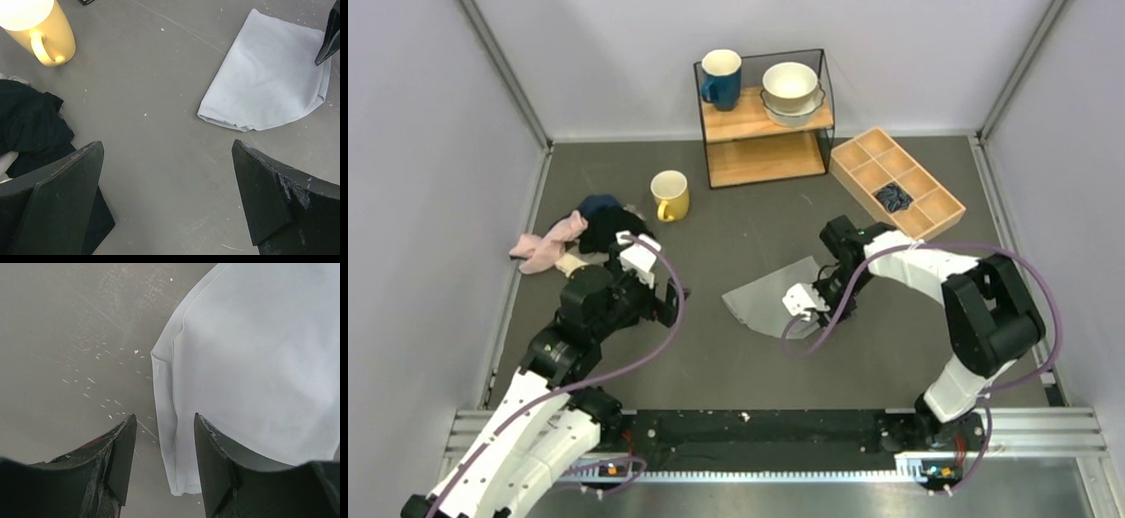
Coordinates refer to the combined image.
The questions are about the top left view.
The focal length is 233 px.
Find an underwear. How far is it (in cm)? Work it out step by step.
Pixel: (269, 72)
Endpoints: (222, 62), (325, 96)
Apparent size = √((325 - 222)² + (96 - 62)²) = 108 px
Physical size ≈ 16.4 cm
Depth = focal length × physical size / apparent size = 233 × 16.4 / 108 = 35.4 cm
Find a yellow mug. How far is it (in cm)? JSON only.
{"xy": [34, 25], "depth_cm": 29.3}
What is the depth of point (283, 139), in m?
0.333
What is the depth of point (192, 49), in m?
0.389
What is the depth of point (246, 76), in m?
0.366
